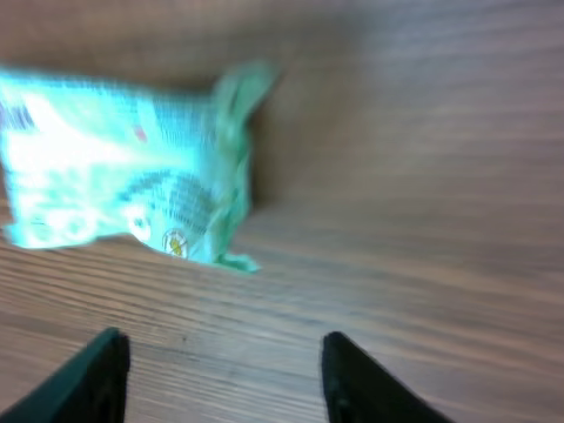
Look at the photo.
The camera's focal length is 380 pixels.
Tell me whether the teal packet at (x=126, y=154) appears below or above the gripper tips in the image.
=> Above
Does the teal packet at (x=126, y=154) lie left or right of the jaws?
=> Left
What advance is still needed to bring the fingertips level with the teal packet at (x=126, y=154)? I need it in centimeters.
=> 6.7 centimeters
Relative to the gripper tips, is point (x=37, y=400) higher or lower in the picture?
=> Lower
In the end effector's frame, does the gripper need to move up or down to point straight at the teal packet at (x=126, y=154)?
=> Up
